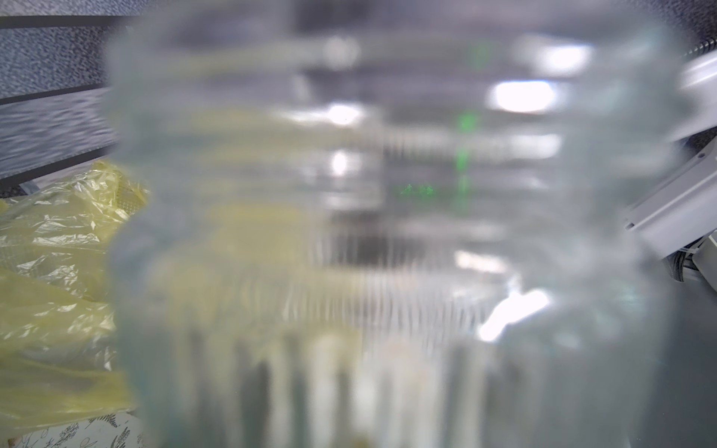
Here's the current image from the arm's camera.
Question: What's the range from the camera to the surface at 269,406? Answer in mm. No need to be exact.
Answer: 83 millimeters

Question: quick check: the surface at 237,410 or the surface at 232,398 closer to cam?
Answer: the surface at 237,410

Question: Is it the case that the surface at 90,425 lies farther from the camera than the surface at 441,390? Return a boolean.
Answer: true

Question: what is distance of the surface at 95,127 to the camera
Answer in mm. No need to be exact.
Answer: 443 millimeters

